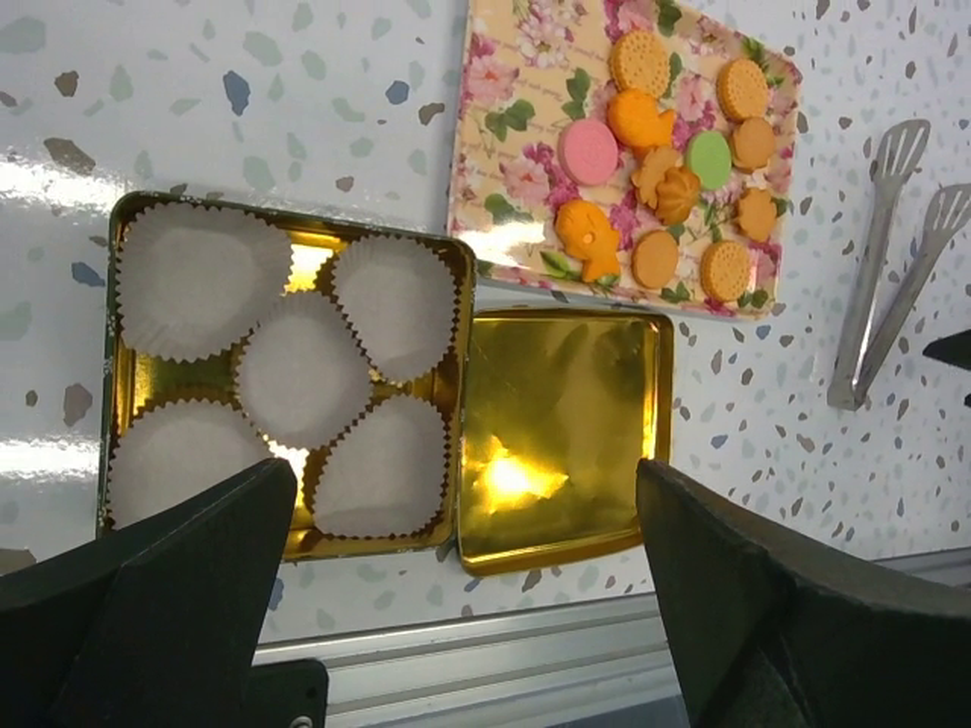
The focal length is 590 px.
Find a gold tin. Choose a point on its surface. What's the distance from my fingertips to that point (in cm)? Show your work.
Where the fingertips would meet: at (462, 466), depth ≈ 14.8 cm
Gold tin: at (568, 387), depth ≈ 41.7 cm
Forward = object depth − fingertip depth = 41.7 − 14.8 = 26.9 cm
Right of the fingertips ≈ 5.9 cm
Down from the fingertips ≈ -1.1 cm
Straight-line distance = √(forward² + right² + down²) = √(26.9² + 5.9² + (-1.1)²) = 27.6 cm
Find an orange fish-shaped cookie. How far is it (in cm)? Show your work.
Pixel: (584, 231)
Edge pixels: (567, 201), (611, 274)
Size in pixels = √((611 − 567)² + (274 − 201)²) = 85 px
Real size ≈ 6.0 cm
Depth = focal length × real size ÷ size in pixels = 590 × 6.0 ÷ 85 = 41.6 cm
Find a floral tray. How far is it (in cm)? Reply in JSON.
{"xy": [534, 69], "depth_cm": 38.1}
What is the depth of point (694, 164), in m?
0.437
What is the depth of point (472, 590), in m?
0.397
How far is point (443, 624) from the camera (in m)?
0.389
